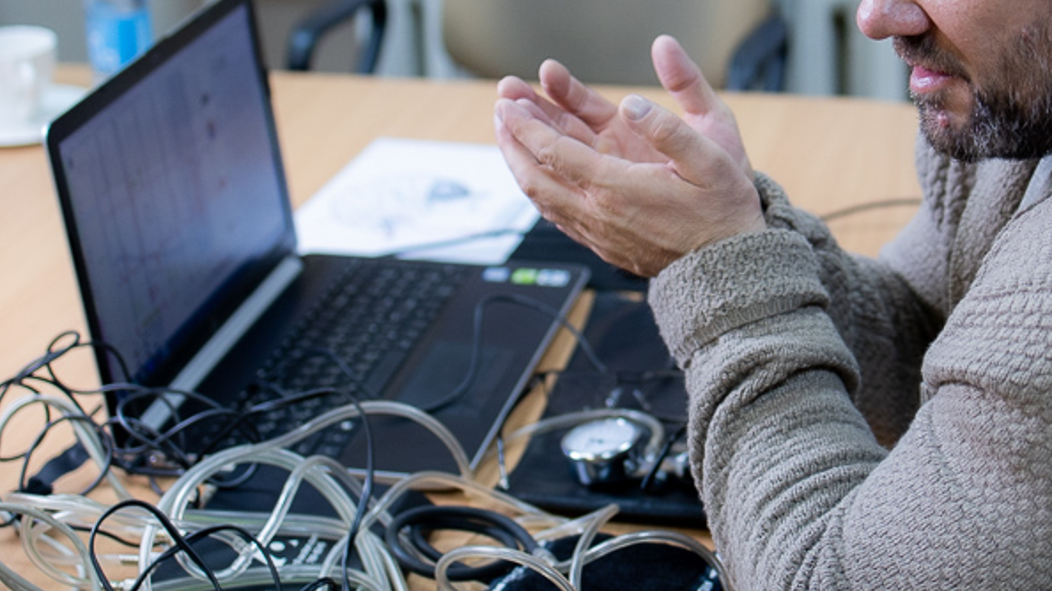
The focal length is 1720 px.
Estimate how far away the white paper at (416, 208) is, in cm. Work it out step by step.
Endpoints: (302, 205), (538, 219)
Actual span ~ 23.1 cm
Span in the image = sqrt((538 - 302)**2 + (219 - 205)**2) = 236 px
Distance = focal length * actual span / span in the image = 1720 * 23.1 / 236 = 168.4 cm
